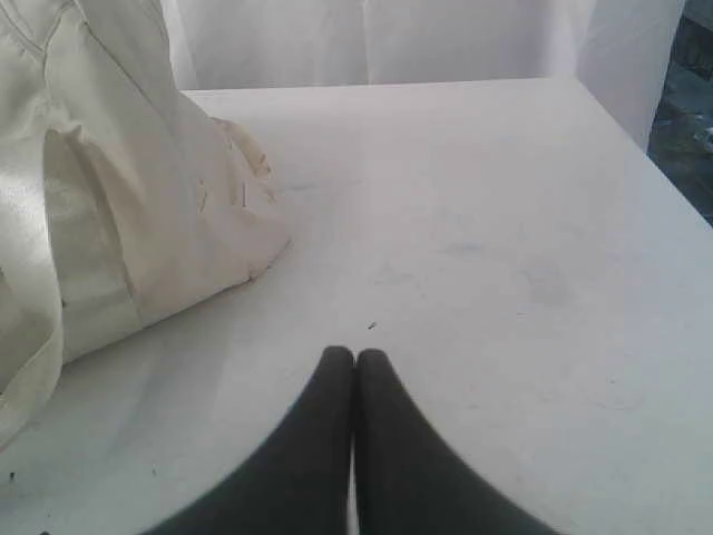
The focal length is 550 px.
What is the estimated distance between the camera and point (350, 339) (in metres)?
0.35

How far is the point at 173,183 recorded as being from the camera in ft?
0.98

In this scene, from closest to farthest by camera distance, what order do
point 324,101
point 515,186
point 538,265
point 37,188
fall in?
point 37,188, point 538,265, point 515,186, point 324,101

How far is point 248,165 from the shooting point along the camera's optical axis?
45.7cm

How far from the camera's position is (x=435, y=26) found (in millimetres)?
746

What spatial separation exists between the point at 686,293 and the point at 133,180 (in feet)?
1.17

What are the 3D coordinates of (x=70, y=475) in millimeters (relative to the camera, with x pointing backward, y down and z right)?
(-282, 118, -144)

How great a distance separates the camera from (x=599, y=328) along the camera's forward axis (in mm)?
350

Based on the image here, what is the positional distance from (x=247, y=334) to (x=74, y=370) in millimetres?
105

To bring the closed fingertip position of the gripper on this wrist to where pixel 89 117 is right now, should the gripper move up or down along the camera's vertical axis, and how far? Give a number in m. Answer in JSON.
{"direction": "up", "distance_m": 0.096}

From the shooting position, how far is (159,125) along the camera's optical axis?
297 mm

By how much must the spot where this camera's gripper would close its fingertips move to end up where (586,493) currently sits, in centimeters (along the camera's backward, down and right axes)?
(-14.4, 8.7, 11.1)

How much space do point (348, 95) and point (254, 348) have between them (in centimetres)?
42.6

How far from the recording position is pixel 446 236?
43.5 cm

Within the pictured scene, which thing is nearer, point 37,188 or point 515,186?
point 37,188

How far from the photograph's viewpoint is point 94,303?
0.30 meters

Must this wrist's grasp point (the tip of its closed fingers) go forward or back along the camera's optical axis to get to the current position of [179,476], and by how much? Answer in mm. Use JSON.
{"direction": "forward", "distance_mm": 159}

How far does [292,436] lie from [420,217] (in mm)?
386

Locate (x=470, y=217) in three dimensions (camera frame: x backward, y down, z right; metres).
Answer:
(-0.455, -0.021, 0.096)

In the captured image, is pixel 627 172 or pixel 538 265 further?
pixel 627 172

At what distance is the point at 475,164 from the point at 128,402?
1.195 feet

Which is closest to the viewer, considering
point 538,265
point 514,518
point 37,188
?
point 514,518

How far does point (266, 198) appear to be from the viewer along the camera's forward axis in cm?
43.1

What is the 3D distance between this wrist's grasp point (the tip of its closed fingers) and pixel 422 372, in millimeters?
214

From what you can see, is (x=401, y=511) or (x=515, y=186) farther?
(x=515, y=186)

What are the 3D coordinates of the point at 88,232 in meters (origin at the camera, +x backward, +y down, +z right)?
(-0.287, -0.006, -0.138)

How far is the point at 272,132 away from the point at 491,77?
35.9 centimetres
